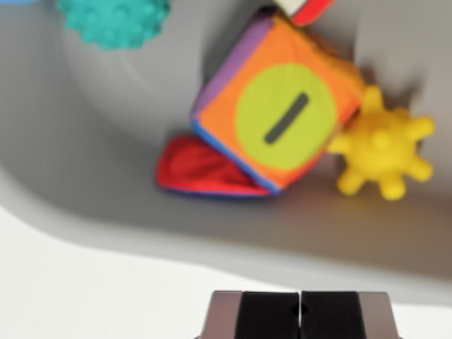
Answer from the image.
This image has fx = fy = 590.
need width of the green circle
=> Best guess: 5.7cm.
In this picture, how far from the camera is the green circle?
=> 35.4cm from the camera.
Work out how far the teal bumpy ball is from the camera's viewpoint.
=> The teal bumpy ball sits about 34.6cm away.
